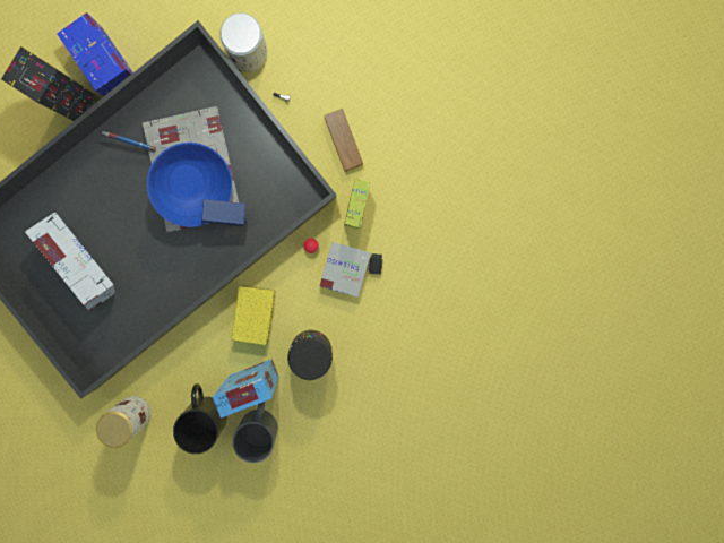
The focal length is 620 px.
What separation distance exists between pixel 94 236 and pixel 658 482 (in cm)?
119.3

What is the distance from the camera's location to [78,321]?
117.7 centimetres

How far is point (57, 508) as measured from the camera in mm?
1190

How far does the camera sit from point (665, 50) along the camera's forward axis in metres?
1.223

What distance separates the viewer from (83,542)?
1195 millimetres

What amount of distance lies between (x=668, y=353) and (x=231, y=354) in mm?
843

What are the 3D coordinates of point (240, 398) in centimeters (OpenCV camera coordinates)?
(-20.2, 21.1, 102.1)

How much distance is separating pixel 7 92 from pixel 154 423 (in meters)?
0.701

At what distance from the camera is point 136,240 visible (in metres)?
1.178

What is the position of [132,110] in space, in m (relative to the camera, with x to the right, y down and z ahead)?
(-0.439, -0.310, 1.169)

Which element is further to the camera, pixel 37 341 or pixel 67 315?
pixel 67 315

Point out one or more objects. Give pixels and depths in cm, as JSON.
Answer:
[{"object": "can", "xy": [243, 42], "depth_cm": 107.1}, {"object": "sponge", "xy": [253, 315], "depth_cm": 116.2}, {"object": "box", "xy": [95, 53], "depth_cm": 108.9}]

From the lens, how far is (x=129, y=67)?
1.162 metres

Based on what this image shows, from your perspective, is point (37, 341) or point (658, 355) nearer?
point (37, 341)

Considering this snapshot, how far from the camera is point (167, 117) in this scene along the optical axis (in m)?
1.173

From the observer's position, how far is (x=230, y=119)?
1.180 m

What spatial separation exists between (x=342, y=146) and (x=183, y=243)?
35.6 centimetres
